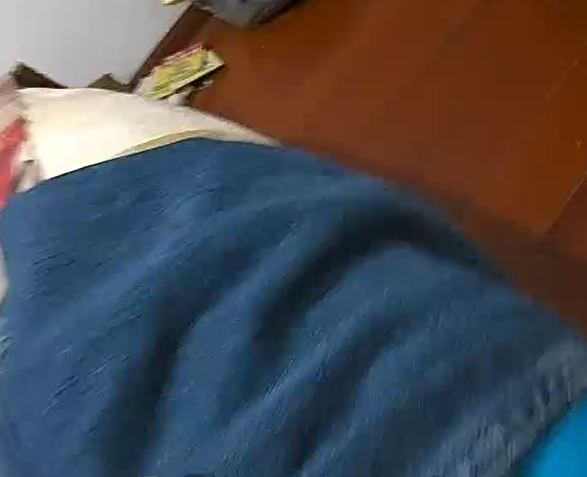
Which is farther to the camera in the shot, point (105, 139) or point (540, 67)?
point (540, 67)

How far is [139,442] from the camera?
0.426ft

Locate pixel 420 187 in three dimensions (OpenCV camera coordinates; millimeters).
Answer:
(190, -82, 770)

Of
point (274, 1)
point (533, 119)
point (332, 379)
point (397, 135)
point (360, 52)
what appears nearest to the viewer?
point (332, 379)

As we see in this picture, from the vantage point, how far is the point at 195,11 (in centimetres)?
141.4

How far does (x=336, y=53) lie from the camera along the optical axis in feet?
3.370

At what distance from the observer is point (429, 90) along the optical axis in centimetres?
84.0

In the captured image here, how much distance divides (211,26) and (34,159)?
3.690 feet

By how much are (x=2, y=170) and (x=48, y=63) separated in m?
1.013

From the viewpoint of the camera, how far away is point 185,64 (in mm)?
1324

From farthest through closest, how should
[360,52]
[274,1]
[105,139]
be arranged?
1. [274,1]
2. [360,52]
3. [105,139]

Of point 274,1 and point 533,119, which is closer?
point 533,119

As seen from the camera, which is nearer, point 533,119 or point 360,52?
point 533,119

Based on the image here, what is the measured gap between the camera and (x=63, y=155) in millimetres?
413

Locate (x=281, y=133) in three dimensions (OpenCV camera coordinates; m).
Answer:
(-0.024, -0.211, 1.016)

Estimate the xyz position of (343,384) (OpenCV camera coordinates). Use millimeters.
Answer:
(11, 33, 115)

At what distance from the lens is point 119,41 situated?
1.369m

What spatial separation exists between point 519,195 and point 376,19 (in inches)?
21.03

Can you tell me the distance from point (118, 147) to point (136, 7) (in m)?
1.168

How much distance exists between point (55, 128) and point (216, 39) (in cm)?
99.4

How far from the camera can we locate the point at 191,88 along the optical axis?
4.205 feet

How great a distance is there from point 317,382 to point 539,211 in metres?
0.620

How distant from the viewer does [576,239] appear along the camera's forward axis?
59.3 cm
